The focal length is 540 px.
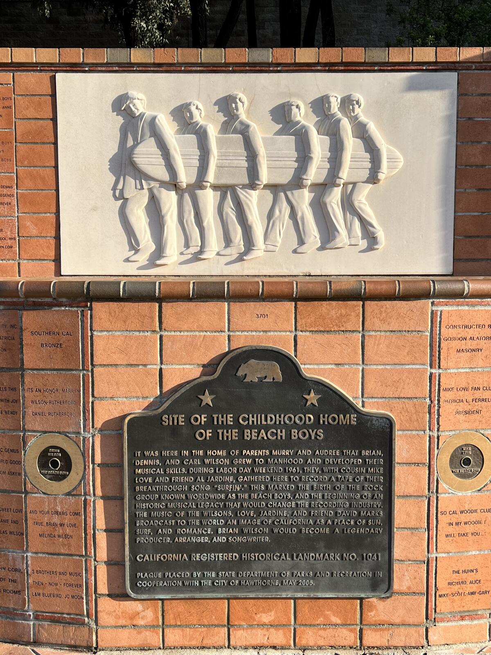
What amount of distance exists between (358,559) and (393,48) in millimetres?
3362

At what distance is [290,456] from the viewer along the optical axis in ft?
11.5

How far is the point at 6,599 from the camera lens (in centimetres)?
369

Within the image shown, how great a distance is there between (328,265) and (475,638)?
2712 millimetres

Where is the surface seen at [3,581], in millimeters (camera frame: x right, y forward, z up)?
(-1652, 3688, -1727)

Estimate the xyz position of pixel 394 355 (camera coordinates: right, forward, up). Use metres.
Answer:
(0.97, 3.53, -0.18)

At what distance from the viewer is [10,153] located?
12.0ft

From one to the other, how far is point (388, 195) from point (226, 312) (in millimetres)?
1367

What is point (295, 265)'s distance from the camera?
3.70 meters

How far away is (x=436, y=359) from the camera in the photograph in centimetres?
355

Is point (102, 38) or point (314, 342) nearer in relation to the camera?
point (314, 342)

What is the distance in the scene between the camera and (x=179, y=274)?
3703 millimetres

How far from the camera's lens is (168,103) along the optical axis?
3.61m

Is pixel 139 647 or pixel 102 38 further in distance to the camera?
pixel 102 38

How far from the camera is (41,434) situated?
11.8 ft

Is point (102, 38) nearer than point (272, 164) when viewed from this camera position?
No

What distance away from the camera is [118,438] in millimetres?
3539

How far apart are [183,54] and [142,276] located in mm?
1483

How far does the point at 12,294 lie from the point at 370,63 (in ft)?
9.16

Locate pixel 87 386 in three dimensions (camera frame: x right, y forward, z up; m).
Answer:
(-1.03, 3.52, -0.38)

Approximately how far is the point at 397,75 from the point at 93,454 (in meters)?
3.21
